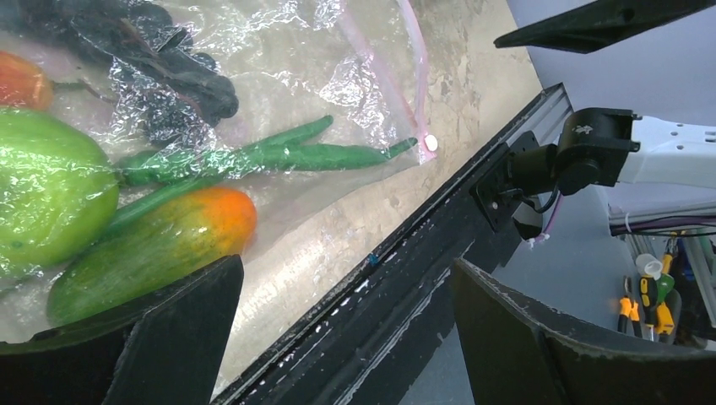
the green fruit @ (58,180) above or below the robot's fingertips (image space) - above
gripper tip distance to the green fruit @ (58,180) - 5.3 inches
